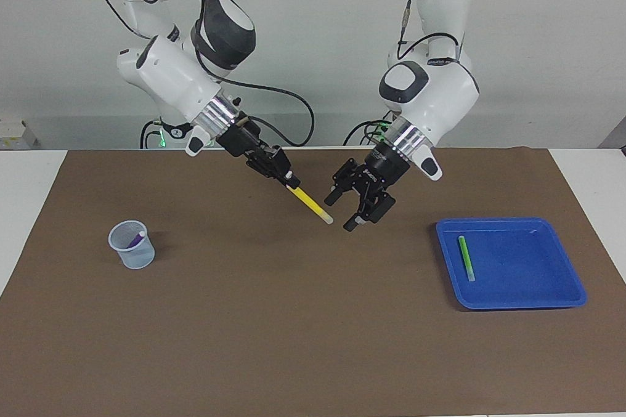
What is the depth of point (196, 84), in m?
0.63
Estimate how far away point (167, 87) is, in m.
0.62
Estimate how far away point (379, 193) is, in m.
0.71
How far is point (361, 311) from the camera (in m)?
0.92
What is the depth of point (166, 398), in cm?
80.3
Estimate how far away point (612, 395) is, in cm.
82.4
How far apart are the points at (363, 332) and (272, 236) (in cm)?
35.2
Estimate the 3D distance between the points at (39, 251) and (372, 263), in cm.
87.9
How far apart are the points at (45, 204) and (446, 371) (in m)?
1.15
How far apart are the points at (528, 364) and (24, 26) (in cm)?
205.0
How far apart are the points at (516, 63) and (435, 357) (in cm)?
152.4
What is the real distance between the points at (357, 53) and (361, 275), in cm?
111.8
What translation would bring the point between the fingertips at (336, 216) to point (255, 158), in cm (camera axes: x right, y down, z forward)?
-15.6, -10.8, -4.4
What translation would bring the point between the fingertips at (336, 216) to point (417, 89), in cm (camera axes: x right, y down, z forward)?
13.6, -22.5, -8.4
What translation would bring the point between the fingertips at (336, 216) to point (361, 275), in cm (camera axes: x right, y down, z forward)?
8.9, 14.8, 22.7
